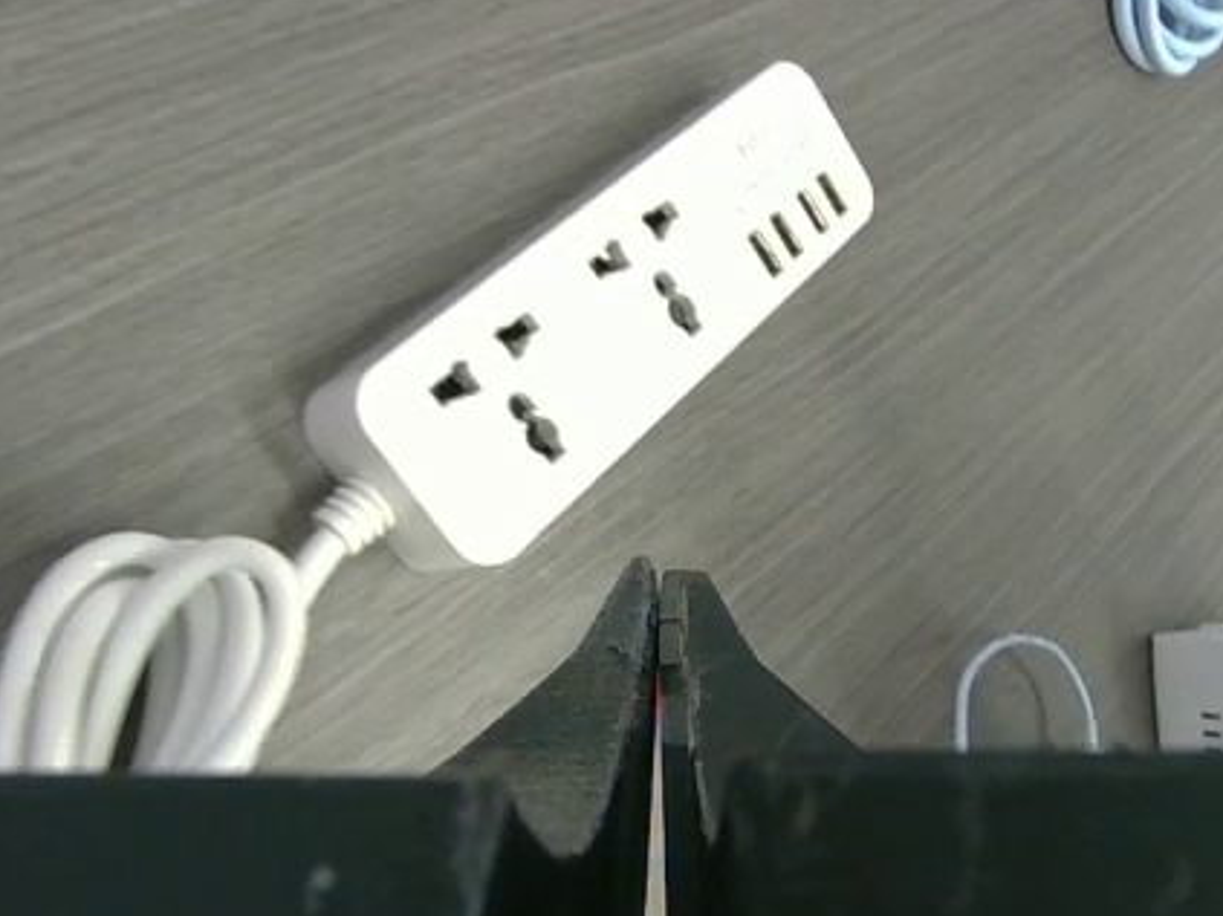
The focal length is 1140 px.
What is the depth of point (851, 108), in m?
0.353
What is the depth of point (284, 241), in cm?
24.5
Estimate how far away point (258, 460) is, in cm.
23.7
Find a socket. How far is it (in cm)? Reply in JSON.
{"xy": [510, 397], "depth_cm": 24.0}
